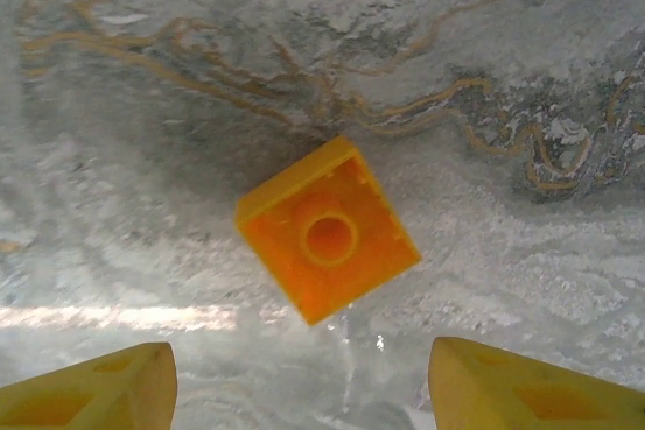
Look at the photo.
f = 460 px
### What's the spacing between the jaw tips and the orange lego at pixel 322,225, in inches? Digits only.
1.3

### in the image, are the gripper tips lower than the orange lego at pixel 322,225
yes

